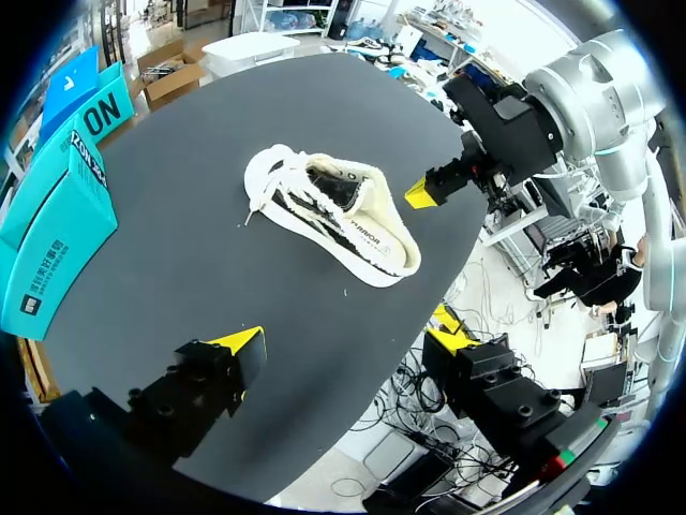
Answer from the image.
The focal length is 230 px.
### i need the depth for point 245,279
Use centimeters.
25.8

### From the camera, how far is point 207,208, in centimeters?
27.2

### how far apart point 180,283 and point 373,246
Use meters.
0.255

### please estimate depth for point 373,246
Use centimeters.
28.9

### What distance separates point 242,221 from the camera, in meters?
0.281

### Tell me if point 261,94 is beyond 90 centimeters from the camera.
no

